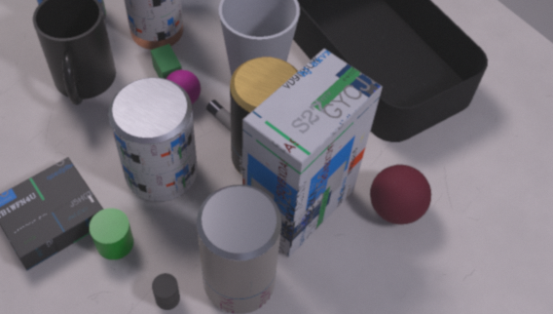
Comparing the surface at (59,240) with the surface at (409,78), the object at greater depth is the surface at (409,78).
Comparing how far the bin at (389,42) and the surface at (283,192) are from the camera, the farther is the bin at (389,42).
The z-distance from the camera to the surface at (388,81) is seventy-six centimetres.
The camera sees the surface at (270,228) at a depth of fifty-three centimetres.
